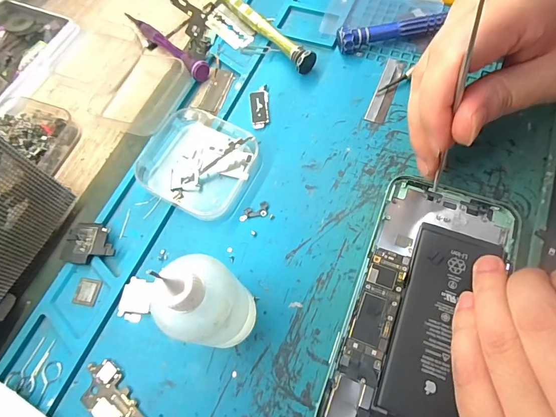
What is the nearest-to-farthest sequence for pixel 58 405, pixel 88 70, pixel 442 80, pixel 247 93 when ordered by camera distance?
pixel 442 80
pixel 58 405
pixel 247 93
pixel 88 70

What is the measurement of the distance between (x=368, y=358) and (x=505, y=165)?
0.144 meters

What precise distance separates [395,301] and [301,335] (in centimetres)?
5.2

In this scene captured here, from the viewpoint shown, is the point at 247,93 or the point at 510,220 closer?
the point at 510,220

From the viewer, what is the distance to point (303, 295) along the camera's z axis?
0.199m

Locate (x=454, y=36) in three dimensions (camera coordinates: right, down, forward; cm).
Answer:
(7.6, -7.4, 15.3)

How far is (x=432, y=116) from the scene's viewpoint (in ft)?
0.536

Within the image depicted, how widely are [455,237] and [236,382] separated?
0.460 ft

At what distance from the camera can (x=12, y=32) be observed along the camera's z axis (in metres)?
0.313

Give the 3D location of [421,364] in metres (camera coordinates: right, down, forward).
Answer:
(0.070, 0.076, 0.173)

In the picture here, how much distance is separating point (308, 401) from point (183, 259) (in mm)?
96

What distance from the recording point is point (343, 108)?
24.8 cm

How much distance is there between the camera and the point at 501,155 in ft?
0.719

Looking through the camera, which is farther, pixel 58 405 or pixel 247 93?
pixel 247 93

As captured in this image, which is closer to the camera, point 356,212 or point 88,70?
point 356,212

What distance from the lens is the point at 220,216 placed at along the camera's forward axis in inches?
8.76

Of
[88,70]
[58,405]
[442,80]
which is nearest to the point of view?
[442,80]

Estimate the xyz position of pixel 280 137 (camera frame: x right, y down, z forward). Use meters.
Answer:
(0.002, -0.048, 0.243)

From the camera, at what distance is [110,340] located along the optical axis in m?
0.197

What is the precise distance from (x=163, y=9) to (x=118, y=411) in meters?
0.303

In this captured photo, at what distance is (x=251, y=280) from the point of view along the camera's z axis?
205 mm

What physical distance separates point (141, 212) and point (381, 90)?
0.588 ft

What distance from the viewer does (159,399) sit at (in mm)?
184
